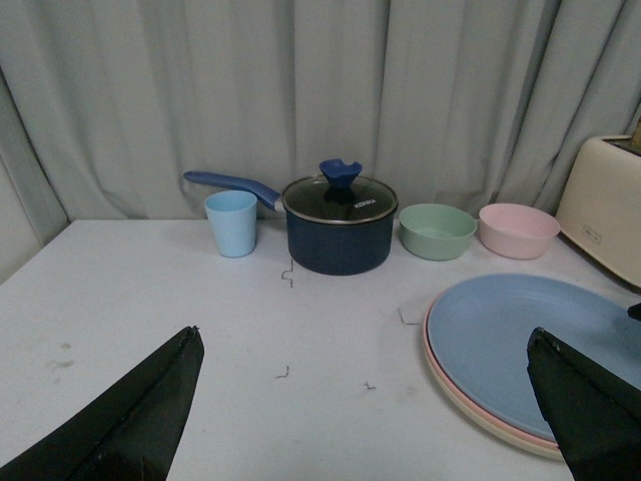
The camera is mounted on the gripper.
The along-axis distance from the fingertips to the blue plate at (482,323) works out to 27.9 cm.
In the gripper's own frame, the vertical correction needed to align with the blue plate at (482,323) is 23.9 cm down.
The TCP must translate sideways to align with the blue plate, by 18.0 cm right.
